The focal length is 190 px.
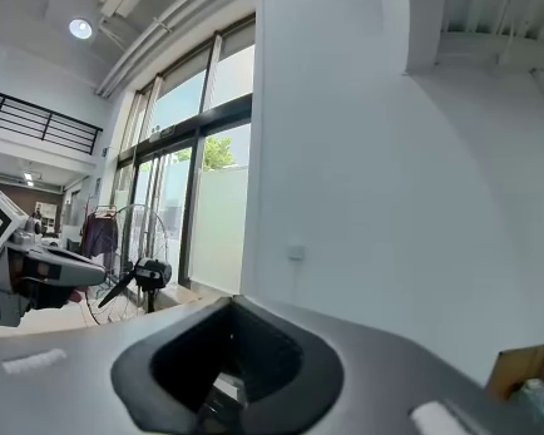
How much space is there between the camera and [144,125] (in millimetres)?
2755

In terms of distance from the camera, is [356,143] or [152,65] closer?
[356,143]

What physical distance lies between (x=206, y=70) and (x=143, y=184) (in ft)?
6.64

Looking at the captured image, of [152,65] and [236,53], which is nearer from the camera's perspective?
[236,53]

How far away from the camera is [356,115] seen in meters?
1.07

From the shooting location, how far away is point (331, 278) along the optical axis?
1061 millimetres

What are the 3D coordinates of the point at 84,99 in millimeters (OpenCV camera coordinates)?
(-4581, -3025, 2782)

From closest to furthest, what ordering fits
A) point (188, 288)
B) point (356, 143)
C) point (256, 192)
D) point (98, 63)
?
point (356, 143) < point (256, 192) < point (188, 288) < point (98, 63)

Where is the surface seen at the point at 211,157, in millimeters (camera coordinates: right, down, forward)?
(-668, -681, 1986)

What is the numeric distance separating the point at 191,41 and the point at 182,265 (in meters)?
3.65

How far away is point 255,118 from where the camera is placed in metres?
1.38

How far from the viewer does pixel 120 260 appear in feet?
8.42

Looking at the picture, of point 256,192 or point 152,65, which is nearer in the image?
point 256,192

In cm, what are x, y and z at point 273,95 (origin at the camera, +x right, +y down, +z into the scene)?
(4.9, -94.5, 133.5)

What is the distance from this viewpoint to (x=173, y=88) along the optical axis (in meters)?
2.59

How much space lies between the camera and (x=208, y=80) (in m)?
2.07

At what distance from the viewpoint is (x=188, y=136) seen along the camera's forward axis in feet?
6.87

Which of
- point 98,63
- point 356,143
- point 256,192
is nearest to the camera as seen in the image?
point 356,143

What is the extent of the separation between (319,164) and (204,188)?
1.30 m

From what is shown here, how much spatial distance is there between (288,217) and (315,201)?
0.620 ft

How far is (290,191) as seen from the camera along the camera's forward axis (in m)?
1.22

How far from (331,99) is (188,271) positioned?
2034 millimetres

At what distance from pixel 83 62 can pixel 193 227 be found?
5.37 m
